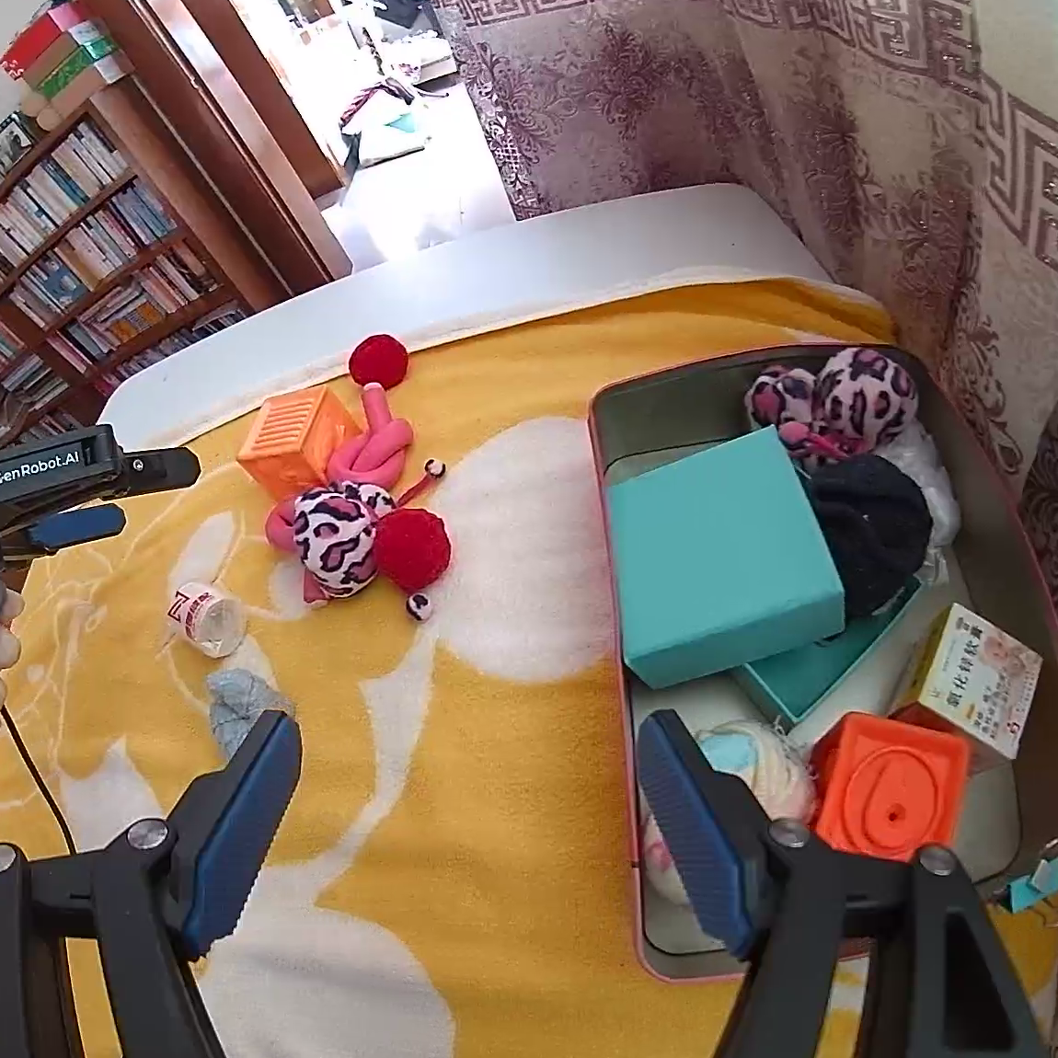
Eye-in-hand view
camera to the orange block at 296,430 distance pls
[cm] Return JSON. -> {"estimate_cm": 32.6}
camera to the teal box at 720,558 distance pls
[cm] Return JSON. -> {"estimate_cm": 18.5}
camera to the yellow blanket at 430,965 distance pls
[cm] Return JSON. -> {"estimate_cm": 20.2}
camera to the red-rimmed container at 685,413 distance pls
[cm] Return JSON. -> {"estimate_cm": 26.1}
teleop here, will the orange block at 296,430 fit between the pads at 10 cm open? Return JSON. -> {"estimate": true}
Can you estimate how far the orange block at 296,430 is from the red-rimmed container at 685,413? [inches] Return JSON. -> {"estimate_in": 8.8}
